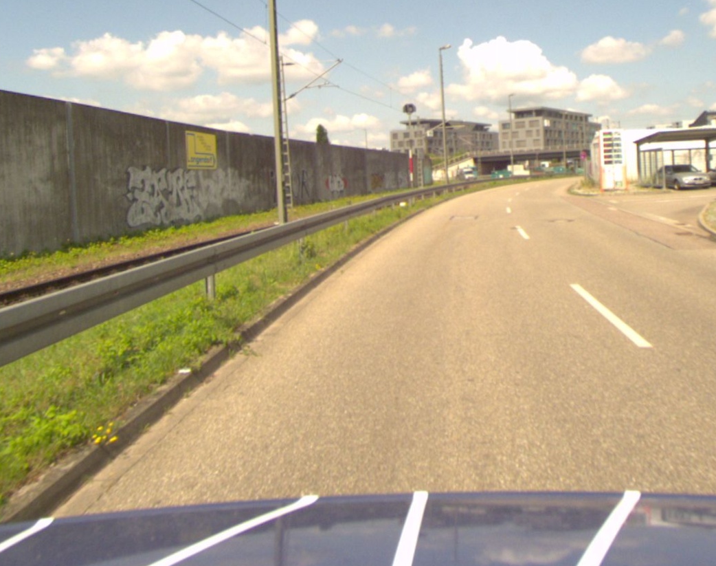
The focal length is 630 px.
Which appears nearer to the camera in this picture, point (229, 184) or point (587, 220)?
point (587, 220)

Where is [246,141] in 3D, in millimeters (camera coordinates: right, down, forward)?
(-5336, -6981, 30494)

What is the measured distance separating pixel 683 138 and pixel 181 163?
29301 millimetres

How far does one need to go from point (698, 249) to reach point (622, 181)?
24497mm

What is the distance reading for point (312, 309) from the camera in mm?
8092

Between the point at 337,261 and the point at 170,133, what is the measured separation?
14702 mm

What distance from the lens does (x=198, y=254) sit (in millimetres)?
16563

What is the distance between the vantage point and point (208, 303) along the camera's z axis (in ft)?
22.8

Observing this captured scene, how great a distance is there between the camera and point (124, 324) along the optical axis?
503 centimetres

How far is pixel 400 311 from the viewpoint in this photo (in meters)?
7.70

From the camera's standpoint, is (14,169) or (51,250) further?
(51,250)

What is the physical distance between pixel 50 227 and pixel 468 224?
11.6 meters

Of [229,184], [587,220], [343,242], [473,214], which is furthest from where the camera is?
[229,184]

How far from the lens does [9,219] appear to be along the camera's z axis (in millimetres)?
15612

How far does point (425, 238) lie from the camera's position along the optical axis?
1592cm

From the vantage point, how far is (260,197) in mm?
32342

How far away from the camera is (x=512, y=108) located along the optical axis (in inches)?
2670

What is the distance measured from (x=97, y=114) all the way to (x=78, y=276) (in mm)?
7488

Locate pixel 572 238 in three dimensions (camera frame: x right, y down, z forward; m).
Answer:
(5.14, -1.05, 14.48)

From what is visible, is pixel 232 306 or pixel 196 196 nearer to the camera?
pixel 232 306

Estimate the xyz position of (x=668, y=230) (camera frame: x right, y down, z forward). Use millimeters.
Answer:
(8119, -1359, 15528)

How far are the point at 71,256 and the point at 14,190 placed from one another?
2.10 meters

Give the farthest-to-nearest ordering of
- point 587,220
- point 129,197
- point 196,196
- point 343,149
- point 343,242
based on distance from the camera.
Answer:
1. point 343,149
2. point 196,196
3. point 129,197
4. point 587,220
5. point 343,242
